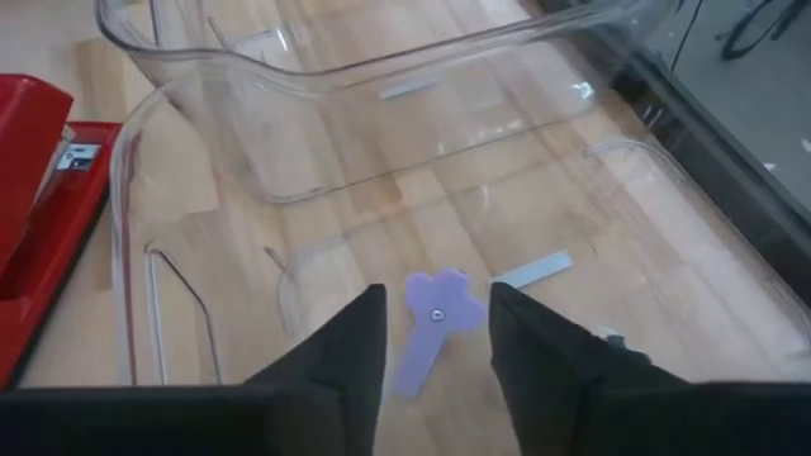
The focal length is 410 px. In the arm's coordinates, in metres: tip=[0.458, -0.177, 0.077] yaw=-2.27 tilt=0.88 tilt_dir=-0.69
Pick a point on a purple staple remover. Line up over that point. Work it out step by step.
Purple staple remover: pixel (435, 321)
Spot straight below the gripper: (432, 357)
Offset right in the picture ≈ 0.002 m
Offset up in the picture ≈ 0.016 m
Picture right, in the arm's axes = (cos(yaw), sin(yaw)) = (cos(-2.27), sin(-2.27)) = (-0.644, -0.765)
Picture up, in the arm's axes = (-sin(yaw), cos(yaw)) = (0.765, -0.644)
Move = offset right · picture right + offset up · picture up = 0.002 · (-0.644, -0.765) + 0.016 · (0.765, -0.644) = (0.011, -0.012) m
Target = tip + move = (0.458, -0.177) + (0.011, -0.012) = (0.469, -0.189) m
Distance to move = √(0.011² + (-0.012)²) = 0.016 m
Lined up before the move (within 0.02 m)? 0.016 < 0.02, so yes
